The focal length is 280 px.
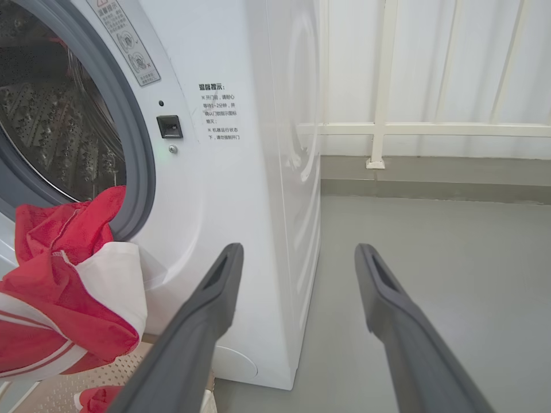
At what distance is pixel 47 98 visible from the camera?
591mm

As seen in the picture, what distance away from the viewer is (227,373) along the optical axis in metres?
0.467

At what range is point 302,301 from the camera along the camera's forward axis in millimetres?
513

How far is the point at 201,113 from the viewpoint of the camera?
24.9cm

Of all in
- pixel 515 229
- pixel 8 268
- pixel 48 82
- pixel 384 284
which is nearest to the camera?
pixel 384 284

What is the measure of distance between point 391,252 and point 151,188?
68.2 cm

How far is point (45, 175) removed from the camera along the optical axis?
48.6 cm

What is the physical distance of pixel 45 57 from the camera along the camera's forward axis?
1.833ft

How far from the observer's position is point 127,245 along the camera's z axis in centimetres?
37.1

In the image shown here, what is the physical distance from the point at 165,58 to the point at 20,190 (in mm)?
359

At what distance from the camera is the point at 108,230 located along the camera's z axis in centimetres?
37.1

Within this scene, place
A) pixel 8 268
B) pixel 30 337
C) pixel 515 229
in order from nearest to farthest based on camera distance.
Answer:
pixel 30 337 < pixel 8 268 < pixel 515 229

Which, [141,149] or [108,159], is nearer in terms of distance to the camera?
[141,149]

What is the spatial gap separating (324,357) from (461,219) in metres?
0.691

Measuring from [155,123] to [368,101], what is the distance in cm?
97.7

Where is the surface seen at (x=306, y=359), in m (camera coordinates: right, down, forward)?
(0.059, 0.301, 0.526)

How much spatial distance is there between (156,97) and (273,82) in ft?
0.353

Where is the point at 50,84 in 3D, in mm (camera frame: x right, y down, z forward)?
(-453, -247, 596)

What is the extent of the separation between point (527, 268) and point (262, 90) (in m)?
0.834

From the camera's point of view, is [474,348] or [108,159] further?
[108,159]

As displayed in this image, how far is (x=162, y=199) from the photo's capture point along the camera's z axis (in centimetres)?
33.0

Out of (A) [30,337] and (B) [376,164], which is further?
(B) [376,164]

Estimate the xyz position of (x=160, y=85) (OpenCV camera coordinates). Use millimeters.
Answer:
(-103, -107, 265)
